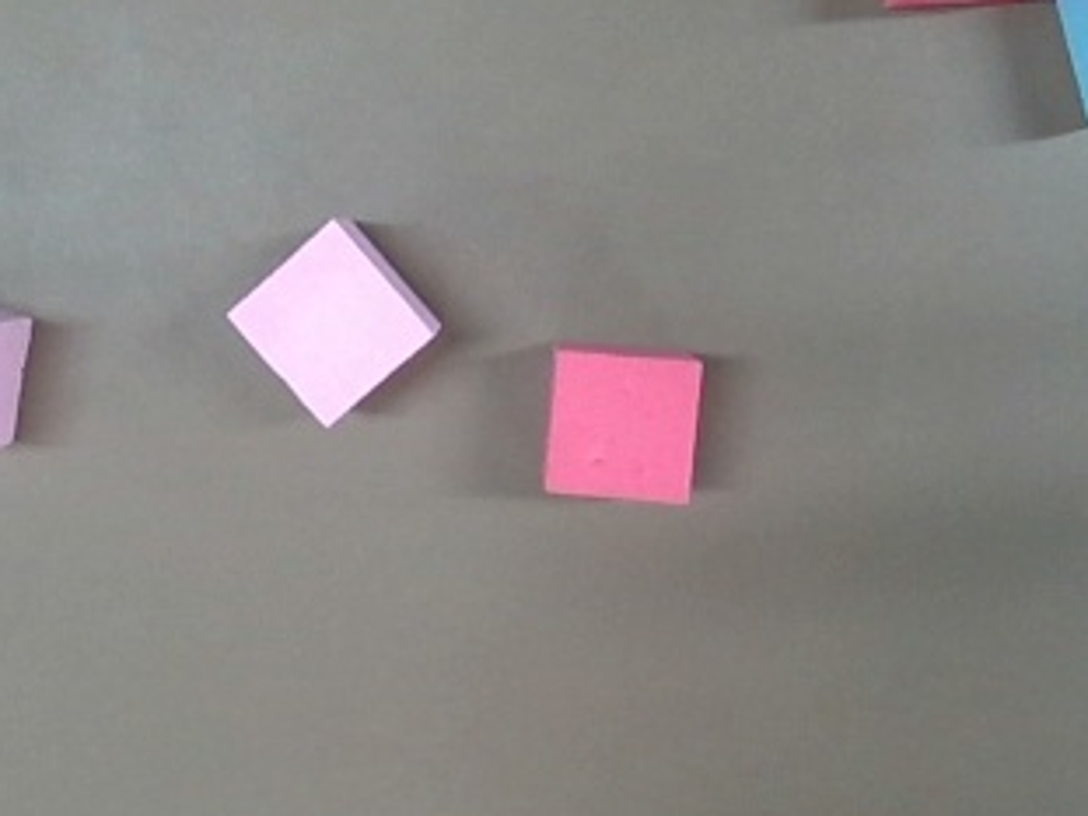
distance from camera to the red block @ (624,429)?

about 56.1 cm

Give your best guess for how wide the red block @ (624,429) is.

about 6.0 cm

